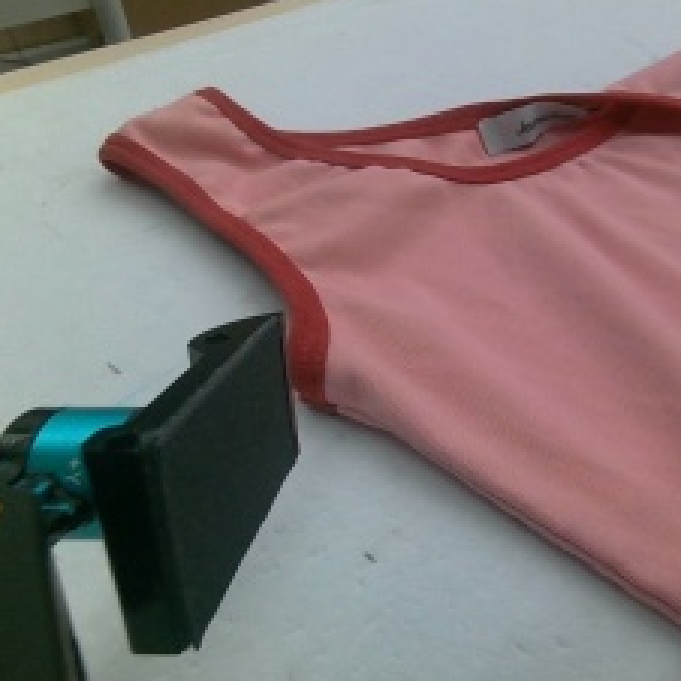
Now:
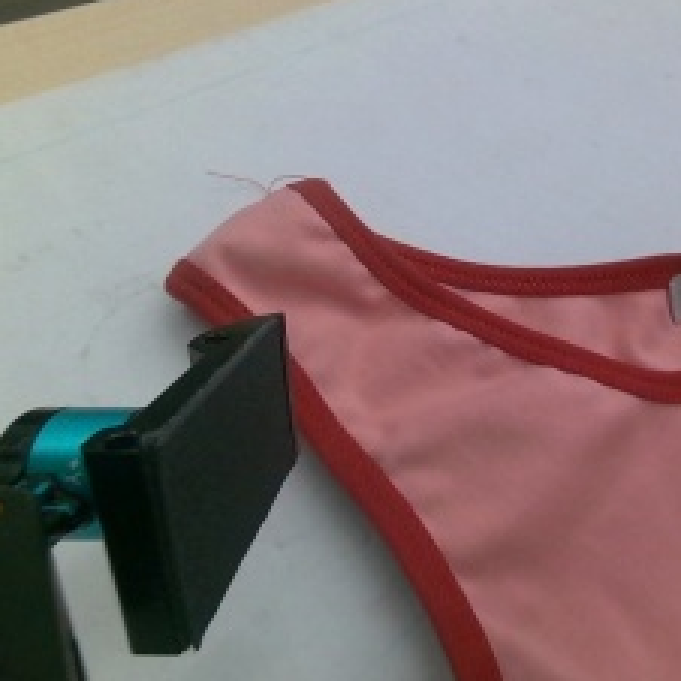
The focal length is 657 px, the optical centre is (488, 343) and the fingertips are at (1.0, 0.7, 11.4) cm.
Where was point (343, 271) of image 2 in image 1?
[226, 134]
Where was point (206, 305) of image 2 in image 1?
[128, 156]
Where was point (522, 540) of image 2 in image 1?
[352, 256]
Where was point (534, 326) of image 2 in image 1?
[370, 152]
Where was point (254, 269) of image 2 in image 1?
[161, 134]
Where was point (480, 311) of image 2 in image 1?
[330, 150]
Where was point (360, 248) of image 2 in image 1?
[240, 122]
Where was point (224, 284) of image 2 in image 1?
[140, 143]
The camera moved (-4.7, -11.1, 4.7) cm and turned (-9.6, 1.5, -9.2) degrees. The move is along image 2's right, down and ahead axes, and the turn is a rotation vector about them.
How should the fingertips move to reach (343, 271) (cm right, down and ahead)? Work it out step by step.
In image 1: (226, 134)
Lens distortion: small
Corrected for the turn = (226, 134) rotated by (9.6, -1.5, 9.2) degrees = (234, -44)
Shift in y = -44 - 271 = -315 px
Pixels from centre = -44 - 343 = -387 px
Depth = (focal length · move down - pixels from centre · move ahead) / shift = (657 · (-11.1) - (-387) · 4.7) / (-315) = (-7292.7 - (-1818.9)) / (-315) = -5473.8 / (-315) = 17.4 cm
Right of the camera = (x - centre x) · depth / focal length = (343 - 488) · 17.4 / 657 = -3.8 cm
Down from the camera = (y - centre y) · depth / focal length = (271 - 343) · 17.4 / 657 = -1.9 cm
From the fingertips = (right, down, depth) - fingertips = (-3.8, -1.9, 17.4) - (1.0, 0.7, 11.4) = (-4.8, -2.6, 6.0) cm
Would closing now pinch that exact spot? no
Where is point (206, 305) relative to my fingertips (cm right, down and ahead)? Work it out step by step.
In image 1: (128, 156)
Lens distortion: small
Corrected for the turn = (128, 156) rotated by (9.6, -1.5, 9.2) degrees = (125, -37)
Shift in y = -37 - 305 = -342 px
Pixels from centre = -37 - 343 = -380 px
Depth = (focal length · move down - pixels from centre · move ahead) / shift = (657 · (-11.1) - (-380) · 4.7) / (-342) = (-7292.7 - (-1786)) / (-342) = -5506.7 / (-342) = 16.1 cm
Right of the camera = (x - centre x) · depth / focal length = (206 - 488) · 16.1 / 657 = -6.9 cm
Down from the camera = (y - centre y) · depth / focal length = (305 - 343) · 16.1 / 657 = -0.9 cm
From the fingertips = (right, down, depth) - fingertips = (-6.9, -0.9, 16.1) - (1.0, 0.7, 11.4) = (-7.9, -1.6, 4.7) cm
Would closing now pinch that exact spot? no
